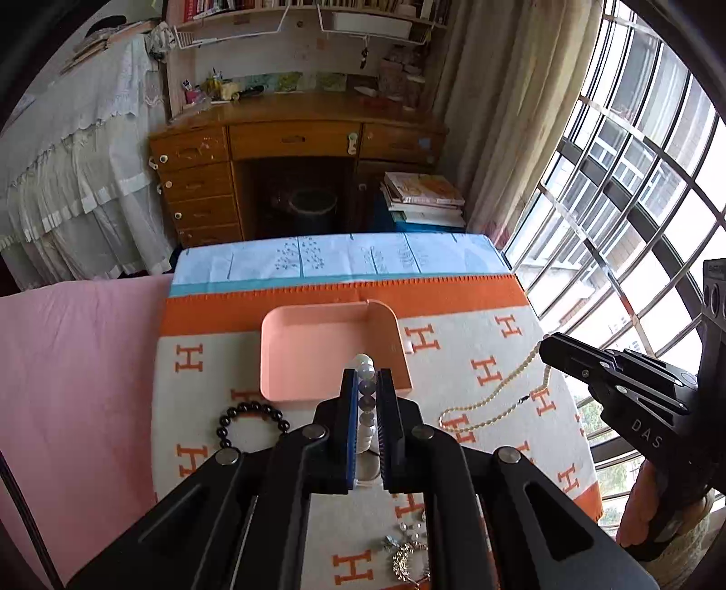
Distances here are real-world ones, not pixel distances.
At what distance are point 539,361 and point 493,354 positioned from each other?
0.328 ft

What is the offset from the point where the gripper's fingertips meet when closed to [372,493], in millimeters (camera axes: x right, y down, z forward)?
(14, 186, 150)

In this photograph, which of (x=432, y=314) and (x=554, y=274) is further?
(x=554, y=274)

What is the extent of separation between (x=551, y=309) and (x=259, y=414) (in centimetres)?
93.1

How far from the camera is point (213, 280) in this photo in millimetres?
427

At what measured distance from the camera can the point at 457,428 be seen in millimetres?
338

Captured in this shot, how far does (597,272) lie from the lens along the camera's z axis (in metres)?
1.504

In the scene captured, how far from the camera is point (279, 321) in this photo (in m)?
0.375

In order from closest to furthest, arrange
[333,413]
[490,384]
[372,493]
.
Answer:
1. [333,413]
2. [372,493]
3. [490,384]

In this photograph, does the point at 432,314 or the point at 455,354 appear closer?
the point at 455,354

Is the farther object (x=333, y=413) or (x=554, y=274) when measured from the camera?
(x=554, y=274)

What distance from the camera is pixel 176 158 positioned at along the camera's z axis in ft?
2.598

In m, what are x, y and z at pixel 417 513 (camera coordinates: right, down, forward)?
(0.068, 0.249, 0.268)

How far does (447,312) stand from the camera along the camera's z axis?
0.448m

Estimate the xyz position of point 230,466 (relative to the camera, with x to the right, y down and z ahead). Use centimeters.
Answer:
(-3.5, 4.2, 6.0)

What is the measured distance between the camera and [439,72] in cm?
86.9

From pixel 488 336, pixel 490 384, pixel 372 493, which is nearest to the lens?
pixel 372 493

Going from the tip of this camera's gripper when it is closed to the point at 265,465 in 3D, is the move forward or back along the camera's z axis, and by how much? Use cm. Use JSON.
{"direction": "back", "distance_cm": 6.4}

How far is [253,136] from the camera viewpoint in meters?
0.824

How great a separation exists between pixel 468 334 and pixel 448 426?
0.519ft

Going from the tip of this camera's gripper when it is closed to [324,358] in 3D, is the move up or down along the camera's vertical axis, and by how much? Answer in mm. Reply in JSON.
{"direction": "down", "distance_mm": 35}

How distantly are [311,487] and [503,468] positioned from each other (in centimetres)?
5.3

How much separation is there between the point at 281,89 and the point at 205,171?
2.077 feet

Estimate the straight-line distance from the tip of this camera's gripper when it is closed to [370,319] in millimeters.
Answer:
279

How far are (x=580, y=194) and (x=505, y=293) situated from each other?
1026 mm

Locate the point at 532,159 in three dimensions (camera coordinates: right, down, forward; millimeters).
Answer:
(454, -393, 562)

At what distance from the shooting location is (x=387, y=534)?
24.9 cm
